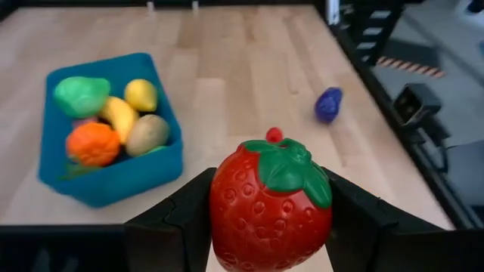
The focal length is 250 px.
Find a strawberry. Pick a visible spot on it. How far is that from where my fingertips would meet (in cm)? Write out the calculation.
Where the fingertips would meet: pixel (267, 181), depth ~ 11.0 cm
Strawberry: pixel (271, 204), depth ~ 7.1 cm
Ahead = object depth - fingertip depth = 7.1 - 11.0 = -3.9 cm
Right of the fingertips ~ -0.2 cm
Down from the fingertips ~ 0.0 cm
Straight-line distance = sqrt(ahead**2 + right**2 + down**2) = sqrt((-3.9)**2 + (-0.2)**2 + 0.0**2) = 3.9 cm
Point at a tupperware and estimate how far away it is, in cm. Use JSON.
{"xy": [113, 181], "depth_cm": 22.9}
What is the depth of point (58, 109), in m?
0.278
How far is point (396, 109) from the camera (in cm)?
33.8
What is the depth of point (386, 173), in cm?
28.9
